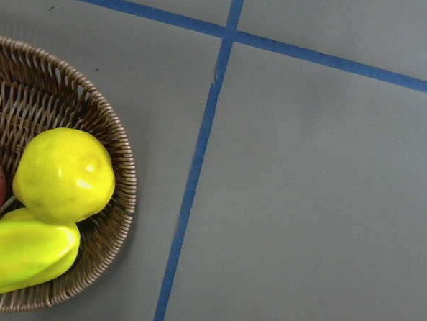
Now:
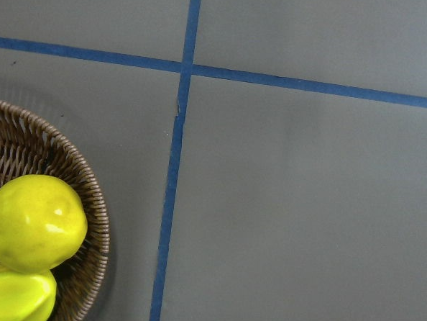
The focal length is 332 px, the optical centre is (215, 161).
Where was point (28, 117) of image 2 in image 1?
[65, 69]
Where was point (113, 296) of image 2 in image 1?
[131, 253]
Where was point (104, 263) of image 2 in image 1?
[128, 223]
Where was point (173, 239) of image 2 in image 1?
[195, 206]
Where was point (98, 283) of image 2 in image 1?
[121, 241]
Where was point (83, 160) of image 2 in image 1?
[117, 120]
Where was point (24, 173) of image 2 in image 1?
[55, 123]
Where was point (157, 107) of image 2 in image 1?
[194, 72]
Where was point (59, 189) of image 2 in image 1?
[91, 146]
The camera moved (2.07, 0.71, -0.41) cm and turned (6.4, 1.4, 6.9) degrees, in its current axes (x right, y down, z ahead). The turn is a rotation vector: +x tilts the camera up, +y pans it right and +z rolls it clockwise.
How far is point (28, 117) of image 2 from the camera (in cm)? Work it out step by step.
In image 1: (65, 69)
Lens distortion: small
Corrected for the turn = (65, 69) rotated by (-6.4, -1.4, -6.9) degrees = (51, 126)
Parallax in x = 51 - 28 = 23 px
Pixels from centre = 51 - 215 = -164 px
Depth = (focal length · move right - pixels from centre · move ahead) / parallax = (332 · 2.07 - (-164) · (-0.41)) / 23 = (687.24 - 67.24) / 23 = 620 / 23 = 27.0 cm
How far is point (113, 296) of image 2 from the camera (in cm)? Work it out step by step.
In image 1: (131, 253)
Lens distortion: small
Corrected for the turn = (131, 253) rotated by (-6.4, -1.4, -6.9) degrees = (133, 306)
Parallax in x = 133 - 113 = 20 px
Pixels from centre = 133 - 215 = -82 px
Depth = (focal length · move right - pixels from centre · move ahead) / parallax = (332 · 2.07 - (-82) · (-0.41)) / 20 = (687.24 - 33.62) / 20 = 653.62 / 20 = 32.7 cm
